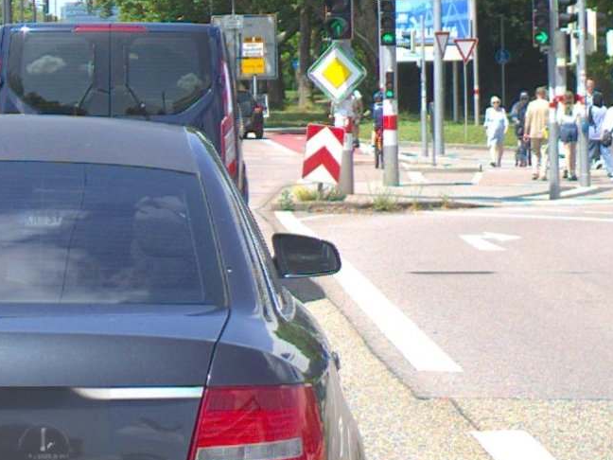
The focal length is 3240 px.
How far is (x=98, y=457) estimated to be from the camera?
6235mm

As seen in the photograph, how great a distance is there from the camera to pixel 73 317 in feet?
20.8

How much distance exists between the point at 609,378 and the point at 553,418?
218 cm

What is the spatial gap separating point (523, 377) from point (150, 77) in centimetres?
583

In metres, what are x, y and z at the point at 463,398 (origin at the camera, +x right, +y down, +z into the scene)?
(0.77, 0.82, 16.03)

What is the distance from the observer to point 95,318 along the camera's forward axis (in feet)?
21.2

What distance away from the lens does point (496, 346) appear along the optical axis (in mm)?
19058

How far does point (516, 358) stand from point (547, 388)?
73.5 inches

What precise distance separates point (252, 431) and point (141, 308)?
1.25 ft

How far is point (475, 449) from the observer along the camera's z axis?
13.7m

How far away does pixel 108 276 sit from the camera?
23.7ft

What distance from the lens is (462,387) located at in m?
16.5

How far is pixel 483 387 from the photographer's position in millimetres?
16456

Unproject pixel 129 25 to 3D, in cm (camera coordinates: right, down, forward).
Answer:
(-122, -140, 2230)

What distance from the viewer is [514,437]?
14.1m

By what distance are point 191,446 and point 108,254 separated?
83 cm

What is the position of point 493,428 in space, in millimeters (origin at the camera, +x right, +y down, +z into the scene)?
(833, 882, 14584)

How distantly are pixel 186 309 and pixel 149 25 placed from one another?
15777 mm
